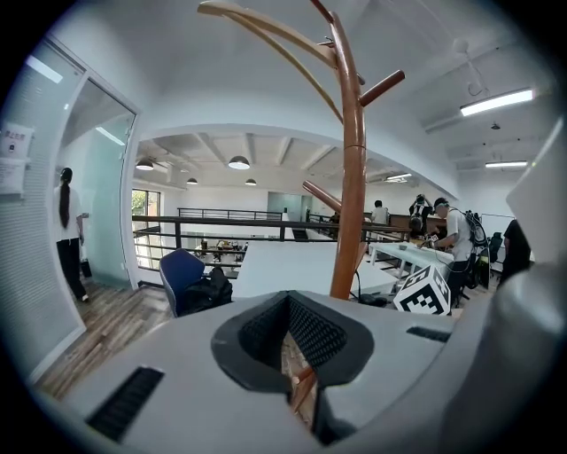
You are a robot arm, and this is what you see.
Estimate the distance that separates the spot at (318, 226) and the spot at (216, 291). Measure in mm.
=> 1361
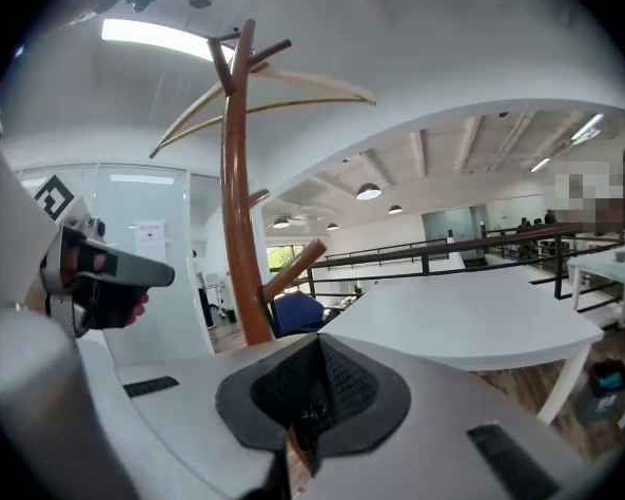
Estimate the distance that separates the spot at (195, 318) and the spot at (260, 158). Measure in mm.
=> 2663
